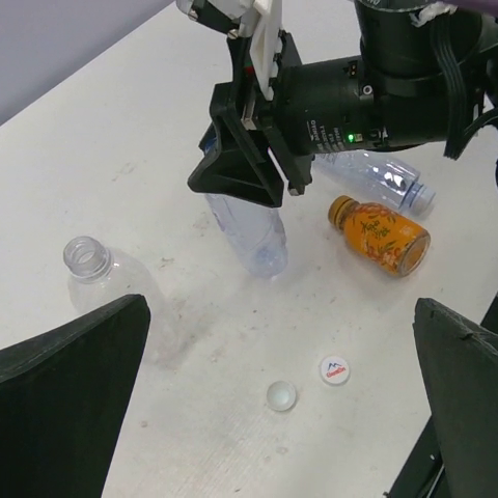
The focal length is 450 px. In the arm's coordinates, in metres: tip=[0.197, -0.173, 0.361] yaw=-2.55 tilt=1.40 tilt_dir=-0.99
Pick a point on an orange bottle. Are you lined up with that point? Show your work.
Orange bottle: at (381, 233)
Going straight down, the gripper lands at: (278, 440)
Error right in the picture ~ 0.108 m
Error up in the picture ~ 0.208 m
Picture right, in the arm's axes = (cos(yaw), sin(yaw)) = (cos(-2.55), sin(-2.55)) = (-0.830, -0.558)
Picture up, in the arm's axes = (-sin(yaw), cos(yaw)) = (0.558, -0.830)
Move = error right * picture right + error up * picture up = 0.108 * (-0.830, -0.558) + 0.208 * (0.558, -0.830) = (0.026, -0.233) m
New position = tip + move = (0.197, -0.173) + (0.026, -0.233) = (0.223, -0.406) m
Distance to move = sqrt(0.026**2 + (-0.233)**2) = 0.234 m
Lined up (within 0.02 m)? 0.234 >= 0.02, so no
